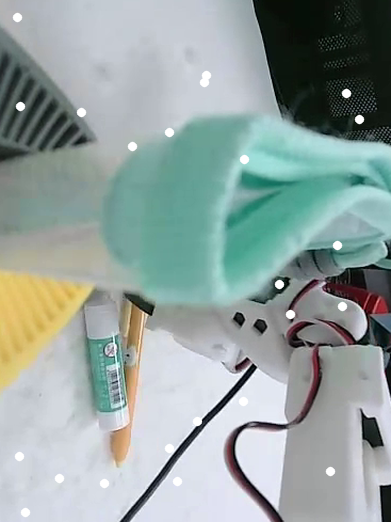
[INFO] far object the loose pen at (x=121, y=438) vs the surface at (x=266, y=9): The surface at (x=266, y=9)
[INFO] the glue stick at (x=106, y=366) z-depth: 11.9 inches
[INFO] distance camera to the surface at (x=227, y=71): 16.3 inches
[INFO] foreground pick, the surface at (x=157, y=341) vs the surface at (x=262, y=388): The surface at (x=157, y=341)
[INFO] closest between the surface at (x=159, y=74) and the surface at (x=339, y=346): The surface at (x=339, y=346)
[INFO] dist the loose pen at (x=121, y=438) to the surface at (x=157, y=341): 2.6 inches
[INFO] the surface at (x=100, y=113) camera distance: 12.1 inches
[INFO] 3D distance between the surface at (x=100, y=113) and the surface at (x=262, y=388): 11.2 inches
